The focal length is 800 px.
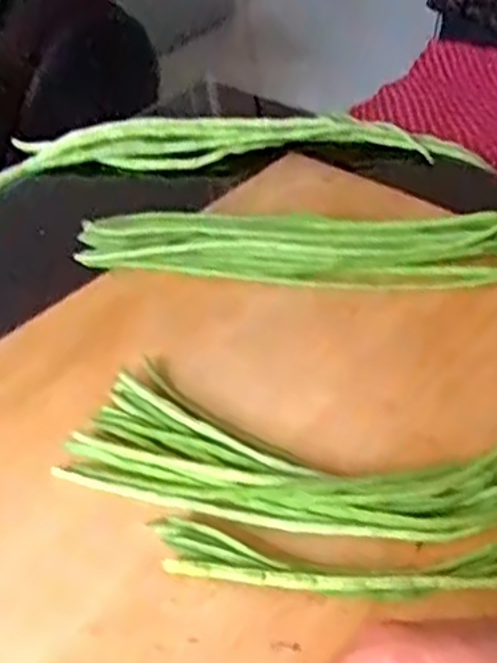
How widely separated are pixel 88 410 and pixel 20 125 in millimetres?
908

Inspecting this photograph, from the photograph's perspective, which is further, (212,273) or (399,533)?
(212,273)

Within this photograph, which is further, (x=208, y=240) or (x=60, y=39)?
(x=60, y=39)

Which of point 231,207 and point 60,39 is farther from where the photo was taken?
point 60,39

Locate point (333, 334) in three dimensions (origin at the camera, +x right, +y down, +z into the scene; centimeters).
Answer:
(6.3, 0.3, 58.3)

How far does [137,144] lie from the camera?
0.833m

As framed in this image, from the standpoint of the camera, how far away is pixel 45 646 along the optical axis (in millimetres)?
433

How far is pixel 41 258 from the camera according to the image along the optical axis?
0.968m

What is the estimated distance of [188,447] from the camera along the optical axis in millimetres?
507

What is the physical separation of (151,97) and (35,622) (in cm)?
110.8

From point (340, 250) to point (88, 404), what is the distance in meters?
0.225

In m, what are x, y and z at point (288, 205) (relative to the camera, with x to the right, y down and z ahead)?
(0.039, -0.113, 0.762)

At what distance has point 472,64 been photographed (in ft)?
4.344

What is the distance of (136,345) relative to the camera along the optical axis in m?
0.595

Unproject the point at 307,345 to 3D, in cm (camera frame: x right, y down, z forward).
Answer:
(4.3, 1.1, 57.8)

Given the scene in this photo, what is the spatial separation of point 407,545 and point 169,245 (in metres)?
0.335

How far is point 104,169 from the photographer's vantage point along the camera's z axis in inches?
34.66

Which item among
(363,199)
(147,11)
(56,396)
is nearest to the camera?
(56,396)

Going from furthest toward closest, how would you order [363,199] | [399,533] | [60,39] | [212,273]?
[60,39], [363,199], [212,273], [399,533]

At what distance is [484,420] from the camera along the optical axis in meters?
0.523

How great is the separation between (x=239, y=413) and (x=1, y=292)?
0.541 metres

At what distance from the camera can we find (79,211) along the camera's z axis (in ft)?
3.035

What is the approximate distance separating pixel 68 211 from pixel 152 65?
0.564 metres
